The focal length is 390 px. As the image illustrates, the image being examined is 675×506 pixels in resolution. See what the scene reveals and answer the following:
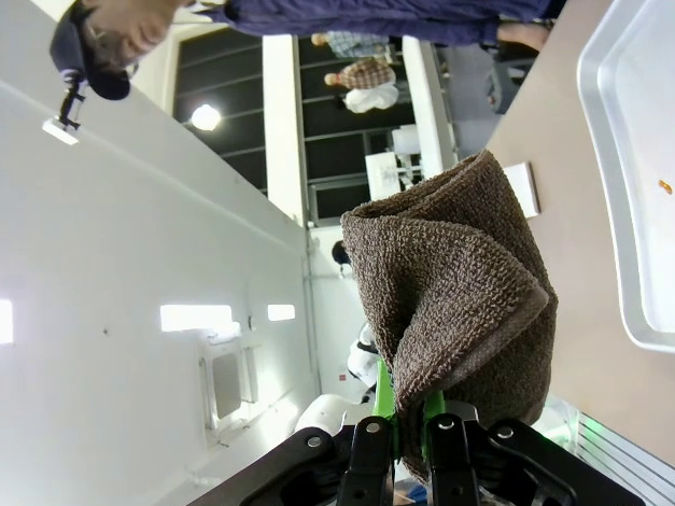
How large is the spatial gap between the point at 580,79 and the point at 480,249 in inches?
17.59

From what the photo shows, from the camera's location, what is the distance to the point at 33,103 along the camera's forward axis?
1.45 meters

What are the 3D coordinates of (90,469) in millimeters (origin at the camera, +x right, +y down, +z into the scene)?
(-1230, 1072, 1469)

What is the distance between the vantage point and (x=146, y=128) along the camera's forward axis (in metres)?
2.48

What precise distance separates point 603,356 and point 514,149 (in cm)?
48.5

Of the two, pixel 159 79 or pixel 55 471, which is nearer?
pixel 55 471

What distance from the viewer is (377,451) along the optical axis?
0.299 ft

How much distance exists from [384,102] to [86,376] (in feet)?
17.62

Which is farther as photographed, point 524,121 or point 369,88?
point 369,88

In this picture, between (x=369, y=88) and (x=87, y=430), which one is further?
(x=369, y=88)

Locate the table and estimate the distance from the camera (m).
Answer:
[552, 202], 0.610 m

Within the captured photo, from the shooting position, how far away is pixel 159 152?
263.8 centimetres

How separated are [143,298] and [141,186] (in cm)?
74.3

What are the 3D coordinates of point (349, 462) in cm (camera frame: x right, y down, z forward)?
(0.3, 5.2, 8.9)

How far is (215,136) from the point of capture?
6342 millimetres

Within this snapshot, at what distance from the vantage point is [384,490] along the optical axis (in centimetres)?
7.9

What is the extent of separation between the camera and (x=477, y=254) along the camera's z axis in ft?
0.36

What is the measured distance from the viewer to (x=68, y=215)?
5.554 ft
